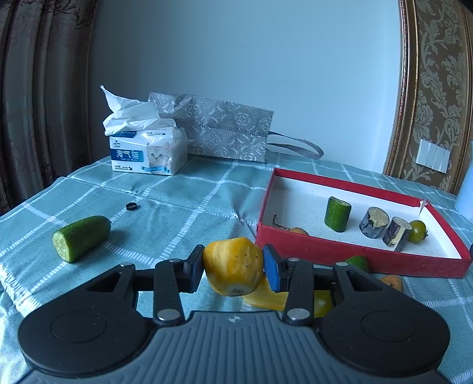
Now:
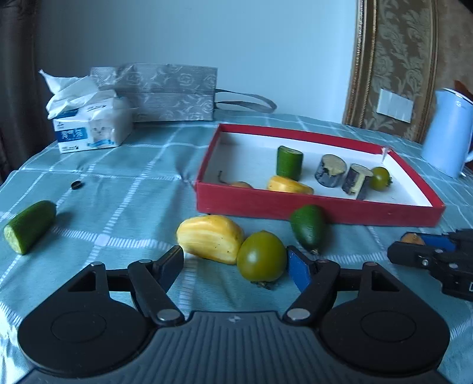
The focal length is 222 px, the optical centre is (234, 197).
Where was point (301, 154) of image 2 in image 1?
[349, 206]
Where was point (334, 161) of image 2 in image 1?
[378, 213]
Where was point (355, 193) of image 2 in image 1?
[394, 244]
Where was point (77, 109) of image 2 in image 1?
[135, 132]
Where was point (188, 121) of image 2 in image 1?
[242, 160]
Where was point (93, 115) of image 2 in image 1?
[152, 141]
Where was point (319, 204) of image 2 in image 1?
[364, 254]
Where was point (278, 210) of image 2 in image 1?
[328, 257]
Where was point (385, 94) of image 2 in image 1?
[424, 144]
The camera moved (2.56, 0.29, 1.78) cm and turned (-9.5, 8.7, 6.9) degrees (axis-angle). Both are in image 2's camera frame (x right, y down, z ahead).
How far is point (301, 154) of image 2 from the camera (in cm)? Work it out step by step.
Match in image 1: (349, 206)
Lens distortion: too large to triangulate
Estimated depth: about 25.2 cm
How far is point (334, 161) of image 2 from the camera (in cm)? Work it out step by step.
Match in image 1: (378, 213)
Lens distortion: too large to triangulate
Estimated depth: about 25.6 cm
